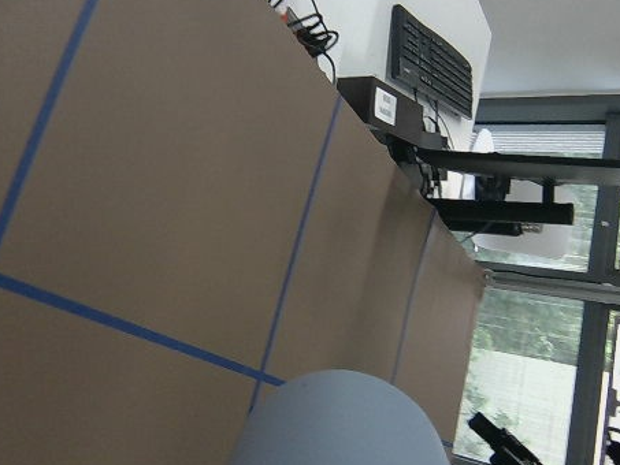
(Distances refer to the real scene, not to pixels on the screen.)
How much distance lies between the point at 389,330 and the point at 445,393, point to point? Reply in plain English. I'd say 35.1 centimetres.
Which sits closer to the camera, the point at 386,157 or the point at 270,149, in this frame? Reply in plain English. That would be the point at 270,149.
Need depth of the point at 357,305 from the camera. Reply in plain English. Looks like 99.0 centimetres.
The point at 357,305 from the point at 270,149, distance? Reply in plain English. Roughly 33.5 centimetres.
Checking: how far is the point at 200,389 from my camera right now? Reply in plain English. It's 69.4 centimetres away.
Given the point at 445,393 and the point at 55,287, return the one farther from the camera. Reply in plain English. The point at 445,393 is more distant.
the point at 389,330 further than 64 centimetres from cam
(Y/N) Y.
